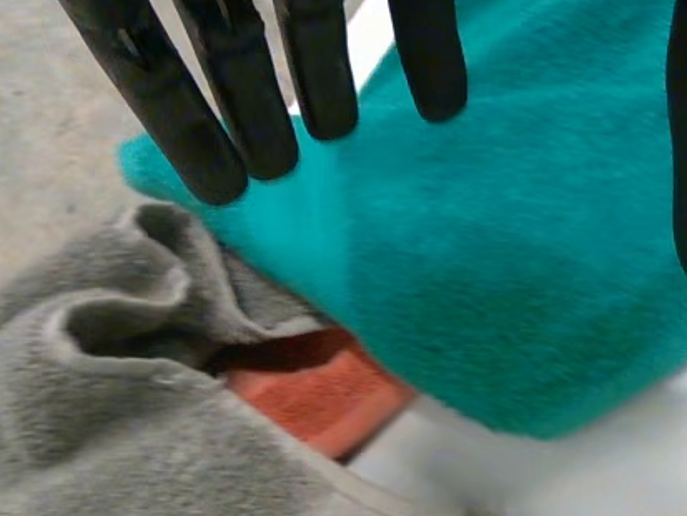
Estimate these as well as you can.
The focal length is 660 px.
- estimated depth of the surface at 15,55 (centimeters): 54.3
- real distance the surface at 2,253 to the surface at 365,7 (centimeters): 39.6
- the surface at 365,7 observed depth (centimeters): 65.5
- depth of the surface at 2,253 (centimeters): 54.6
